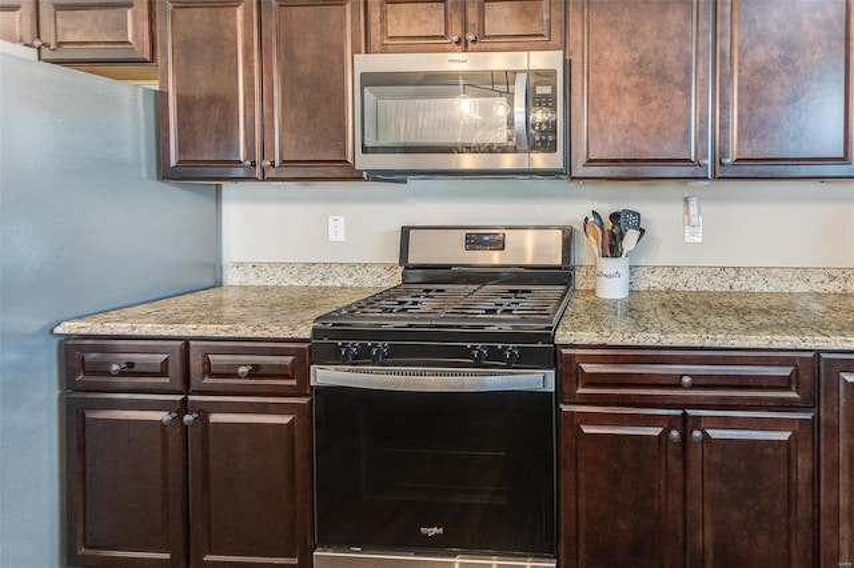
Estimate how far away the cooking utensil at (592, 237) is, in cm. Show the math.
Endpoints: (587, 217), (600, 257)
Actual size ≈ 14.0 cm
Size in pixels = √((600 - 587)² + (257 - 217)²) = 42 px
Focal length ≈ 720 px
Depth = focal length · actual size / size in pixels = 720 · 14.0 / 42 = 240.0 cm
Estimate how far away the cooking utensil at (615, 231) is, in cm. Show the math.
Endpoints: (614, 211), (617, 256)
Actual size ≈ 15.3 cm
Size in pixels = √((617 - 614)² + (256 - 211)²) = 45 px
Depth = focal length · actual size / size in pixels = 720 · 15.3 / 45 = 244.8 cm
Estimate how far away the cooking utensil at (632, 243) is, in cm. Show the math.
Endpoints: (634, 229), (625, 257)
Actual size ≈ 9.9 cm
Size in pixels = √((634 - 625)² + (257 - 229)²) = 29 px
Depth = focal length · actual size / size in pixels = 720 · 9.9 / 29 = 245.8 cm
